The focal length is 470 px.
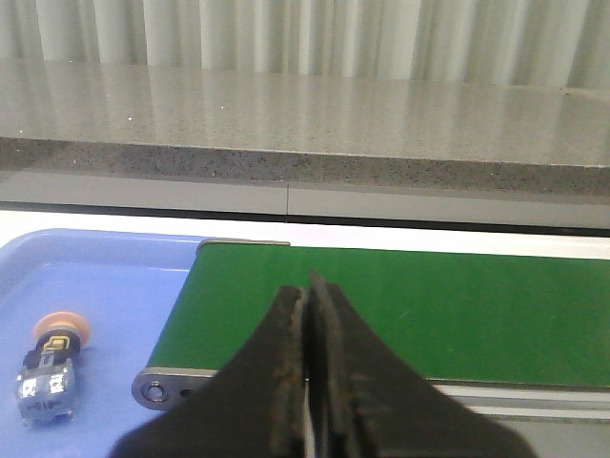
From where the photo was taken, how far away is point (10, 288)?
1.420ft

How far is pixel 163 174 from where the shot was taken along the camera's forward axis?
57.6 cm

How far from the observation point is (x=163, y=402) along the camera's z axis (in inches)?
10.53

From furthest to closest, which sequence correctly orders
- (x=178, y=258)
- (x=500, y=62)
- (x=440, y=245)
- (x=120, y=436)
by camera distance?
(x=500, y=62) > (x=440, y=245) > (x=178, y=258) > (x=120, y=436)

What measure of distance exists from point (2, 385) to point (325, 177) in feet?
1.232

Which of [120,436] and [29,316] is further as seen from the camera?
[29,316]

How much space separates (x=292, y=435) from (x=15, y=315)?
1.402 ft

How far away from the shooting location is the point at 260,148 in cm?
56.3

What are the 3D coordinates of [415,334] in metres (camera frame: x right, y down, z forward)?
(0.071, 0.082, 0.305)

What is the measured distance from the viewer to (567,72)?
3.365 feet

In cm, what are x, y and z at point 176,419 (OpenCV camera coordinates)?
(-1.7, 2.8, 6.2)

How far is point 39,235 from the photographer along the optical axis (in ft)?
1.552

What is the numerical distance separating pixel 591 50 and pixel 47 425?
117.2cm

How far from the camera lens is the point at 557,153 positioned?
1.944 feet

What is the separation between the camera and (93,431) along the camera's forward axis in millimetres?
307

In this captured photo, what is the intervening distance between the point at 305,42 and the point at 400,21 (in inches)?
8.23

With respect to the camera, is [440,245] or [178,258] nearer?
[178,258]

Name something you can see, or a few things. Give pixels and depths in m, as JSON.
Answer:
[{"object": "button", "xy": [52, 368], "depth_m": 0.307}, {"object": "green conveyor belt", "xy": [400, 304], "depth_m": 0.334}, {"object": "light blue tray", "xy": [105, 285], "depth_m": 0.449}]
